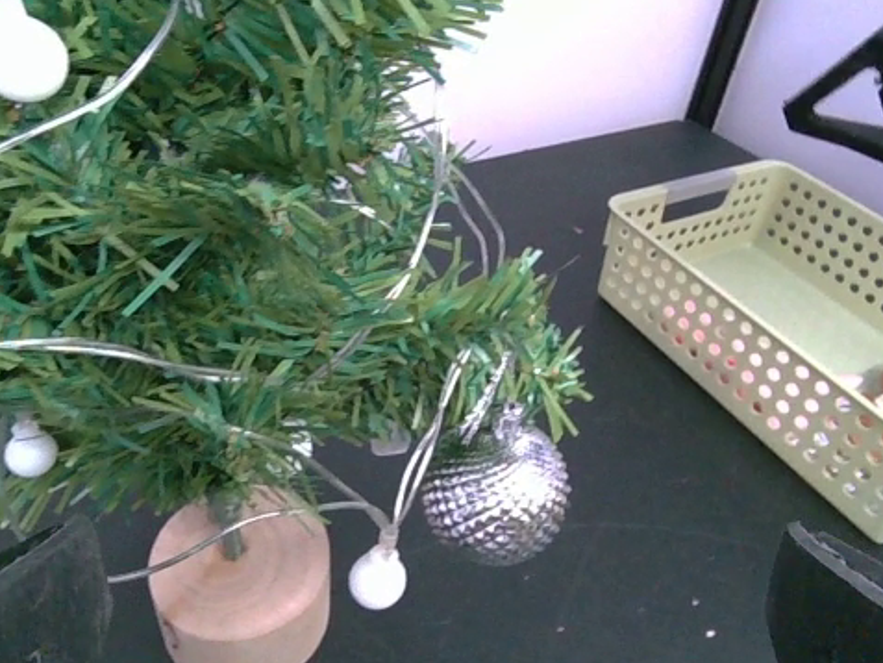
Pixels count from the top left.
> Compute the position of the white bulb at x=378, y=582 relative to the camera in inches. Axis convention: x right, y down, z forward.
(-0.6, 2.8, 7.8)
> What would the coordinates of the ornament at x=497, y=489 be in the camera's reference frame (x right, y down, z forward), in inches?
(0.7, 2.0, 8.5)
